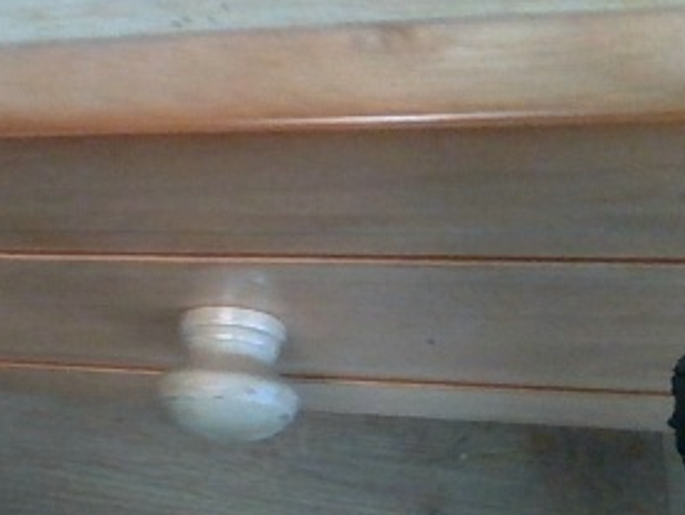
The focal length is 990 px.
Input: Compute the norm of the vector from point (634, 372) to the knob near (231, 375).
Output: 7.4 cm
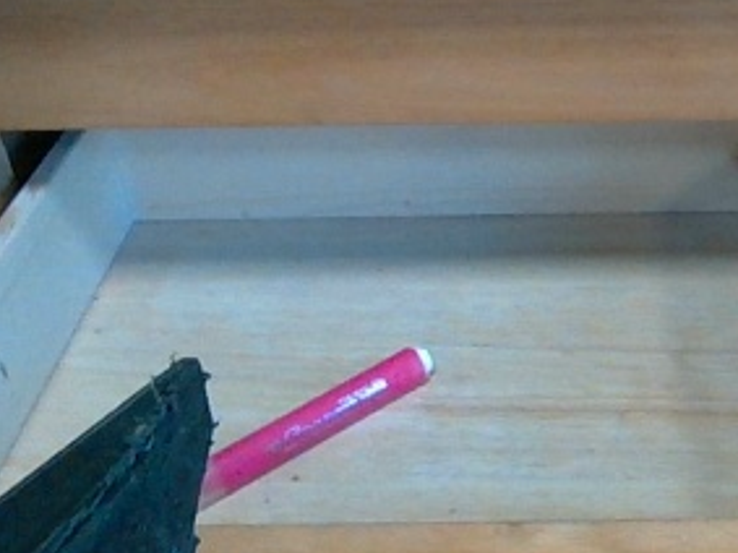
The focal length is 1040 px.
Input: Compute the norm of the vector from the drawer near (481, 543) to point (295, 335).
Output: 23.1 cm
